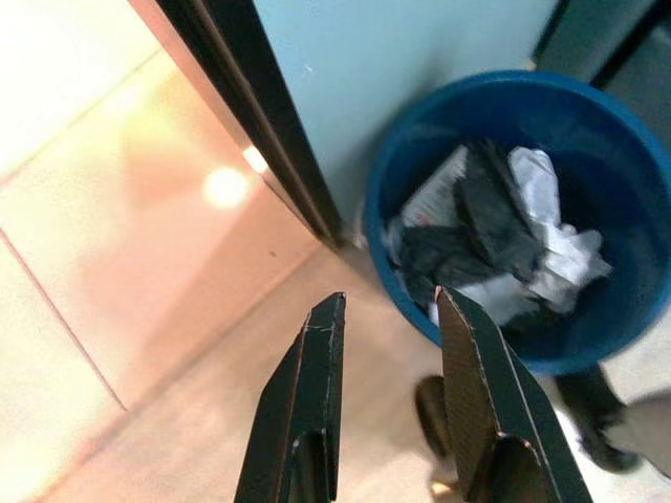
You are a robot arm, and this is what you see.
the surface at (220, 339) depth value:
68.3 cm
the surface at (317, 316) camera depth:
9.4 cm
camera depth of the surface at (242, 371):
66.5 cm
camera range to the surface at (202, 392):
66.8 cm
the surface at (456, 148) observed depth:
53.0 cm
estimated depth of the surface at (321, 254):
68.8 cm
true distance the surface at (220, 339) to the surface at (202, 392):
8.6 cm
